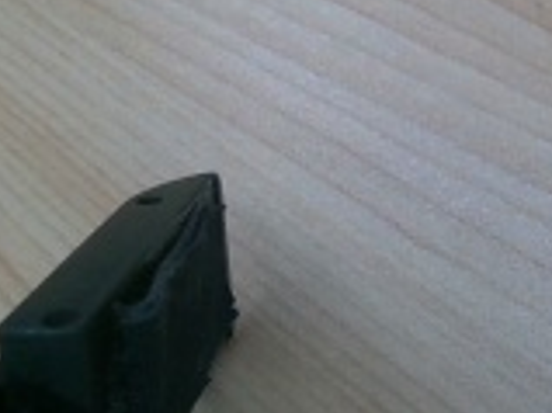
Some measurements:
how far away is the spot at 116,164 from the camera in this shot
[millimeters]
124
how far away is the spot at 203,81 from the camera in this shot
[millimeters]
128
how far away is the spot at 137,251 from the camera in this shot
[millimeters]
75
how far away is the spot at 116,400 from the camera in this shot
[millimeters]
68
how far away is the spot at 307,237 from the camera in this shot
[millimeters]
112
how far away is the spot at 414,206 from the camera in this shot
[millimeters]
111
